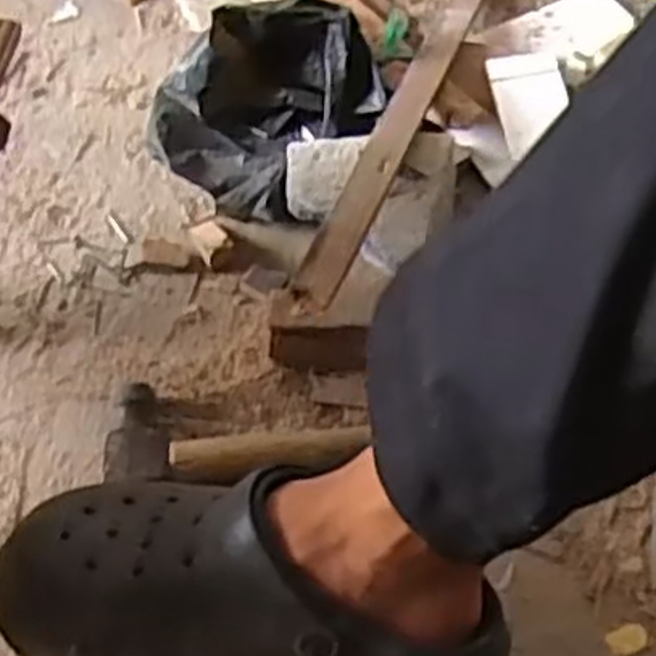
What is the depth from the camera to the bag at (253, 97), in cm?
86.3
